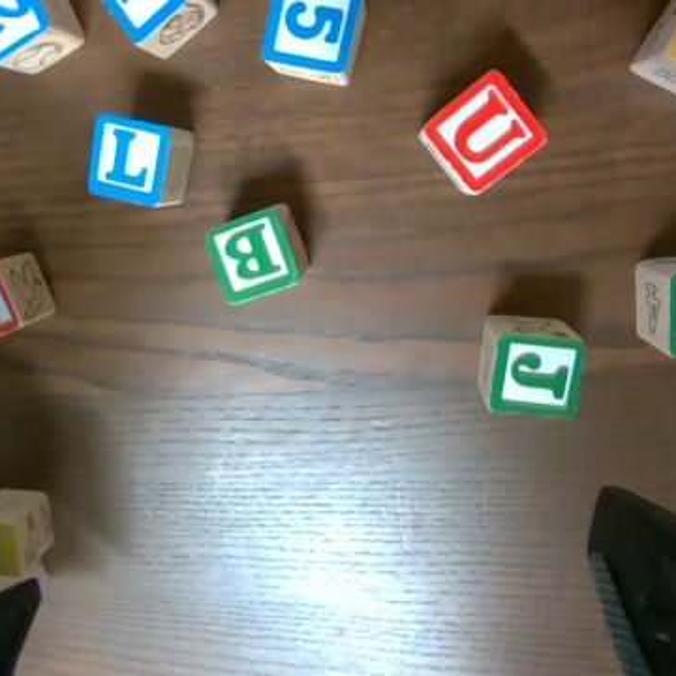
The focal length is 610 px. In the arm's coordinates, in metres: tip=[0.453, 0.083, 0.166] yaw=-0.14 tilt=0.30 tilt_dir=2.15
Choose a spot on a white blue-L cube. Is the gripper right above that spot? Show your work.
White blue-L cube: at (138, 158)
Where the gripper would land: (342, 336)
Error right in the image ≈ -0.076 m
Error up in the image ≈ 0.072 m
Image right, in the arm's axes = (cos(yaw), sin(yaw)) = (cos(-0.14), sin(-0.14)) = (0.990, -0.140)
Image up, in the arm's axes = (-sin(yaw), cos(yaw)) = (0.140, 0.990)
Move = error right * image right + error up * image up = -0.076 * (0.990, -0.140) + 0.072 * (0.140, 0.990) = (-0.065, 0.082) m
New position = tip + move = (0.453, 0.083) + (-0.065, 0.082) = (0.388, 0.165) m
Distance to move = sqrt((-0.065)^2 + 0.082^2) = 0.105 m
Lined up (within 0.02 m)? 0.105 >= 0.02, so no
